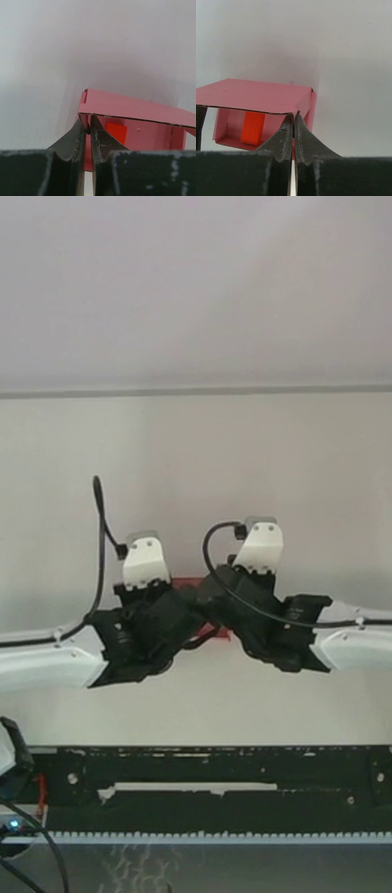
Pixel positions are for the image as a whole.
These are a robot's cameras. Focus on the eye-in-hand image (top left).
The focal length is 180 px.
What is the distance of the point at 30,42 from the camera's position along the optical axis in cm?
23.1

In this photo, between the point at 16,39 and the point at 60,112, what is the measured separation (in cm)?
11.5

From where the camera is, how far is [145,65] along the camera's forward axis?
24.5cm

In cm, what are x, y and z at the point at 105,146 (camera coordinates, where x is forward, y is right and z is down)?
(8.3, 0.3, 2.3)

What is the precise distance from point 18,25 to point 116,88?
0.520ft

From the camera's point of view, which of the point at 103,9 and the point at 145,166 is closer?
the point at 145,166

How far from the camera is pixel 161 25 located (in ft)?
0.86

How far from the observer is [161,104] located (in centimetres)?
23.4

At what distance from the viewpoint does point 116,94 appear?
0.739 feet

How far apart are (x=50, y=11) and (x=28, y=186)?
0.26m

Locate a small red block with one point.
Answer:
(116, 132)

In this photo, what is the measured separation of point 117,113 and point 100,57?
0.14m

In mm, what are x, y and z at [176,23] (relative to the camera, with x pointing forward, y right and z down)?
(266, 116, -111)

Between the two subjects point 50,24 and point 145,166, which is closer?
point 145,166

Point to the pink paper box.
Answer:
(145,109)

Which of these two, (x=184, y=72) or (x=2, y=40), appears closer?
(x=2, y=40)

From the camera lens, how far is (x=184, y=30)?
26.5cm

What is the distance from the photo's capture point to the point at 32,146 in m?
0.20

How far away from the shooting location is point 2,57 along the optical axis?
22.2 cm
